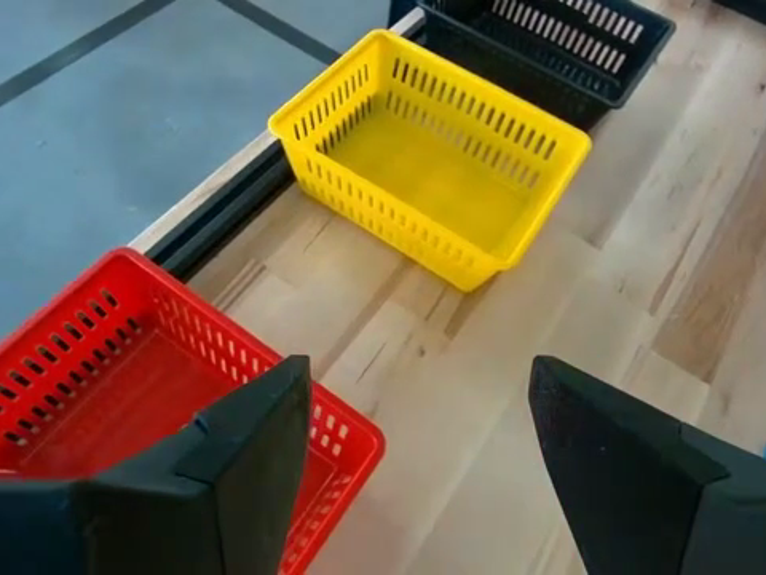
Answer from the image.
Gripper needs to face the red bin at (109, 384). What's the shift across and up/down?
5.9in to the left, 3.0in down.

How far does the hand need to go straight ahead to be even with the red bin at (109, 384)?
5.2in.

